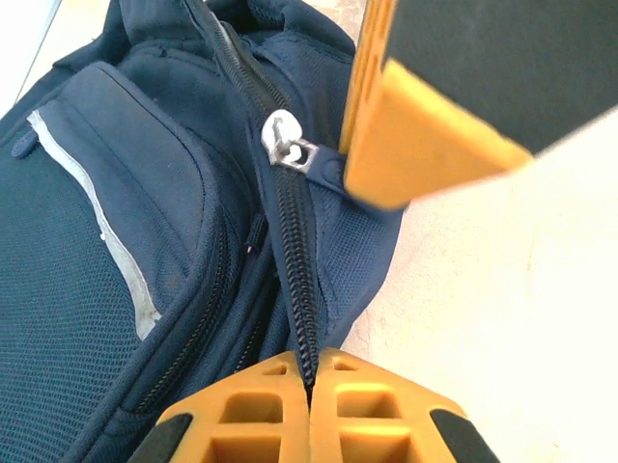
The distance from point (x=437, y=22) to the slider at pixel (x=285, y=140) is 4.8 centimetres.
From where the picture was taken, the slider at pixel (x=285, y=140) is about 10.0 centimetres away.
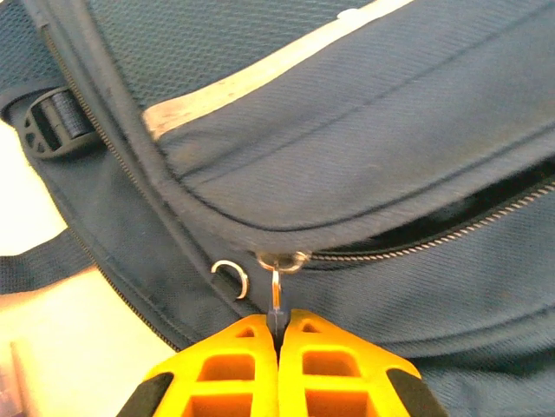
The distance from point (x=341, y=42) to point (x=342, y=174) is 2.9 centimetres.
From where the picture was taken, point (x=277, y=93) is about 7.8 centimetres away.
